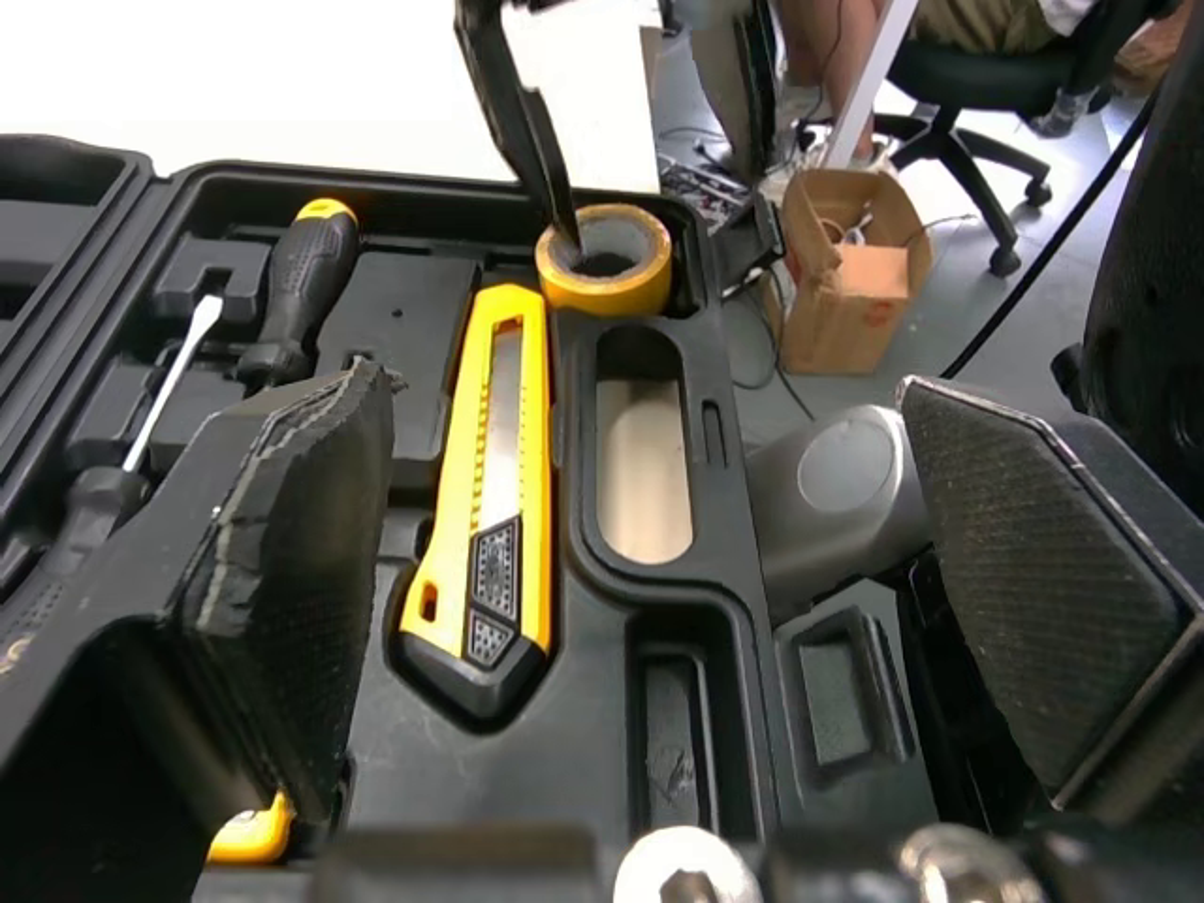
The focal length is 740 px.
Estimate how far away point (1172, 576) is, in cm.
5.8
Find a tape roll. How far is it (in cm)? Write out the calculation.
Pixel: (621, 273)
Opposite edges: (537, 259), (670, 259)
Size in pixels = 670 − 537 = 133 px
Actual size ≈ 4.4 cm
Depth = focal length × actual size ÷ size in pixels = 740 × 4.4 ÷ 133 = 24.5 cm
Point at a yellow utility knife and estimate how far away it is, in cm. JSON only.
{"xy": [475, 644], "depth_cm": 16.9}
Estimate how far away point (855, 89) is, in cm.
126.4
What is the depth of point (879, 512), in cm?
33.8
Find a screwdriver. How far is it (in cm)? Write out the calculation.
Pixel: (315, 253)
Opposite edges: (269, 287), (332, 308)
Size in pixels = √((332 − 269)² + (308 − 287)²) = 66 px
Actual size ≈ 2.0 cm
Depth = focal length × actual size ÷ size in pixels = 740 × 2.0 ÷ 66 = 22.4 cm
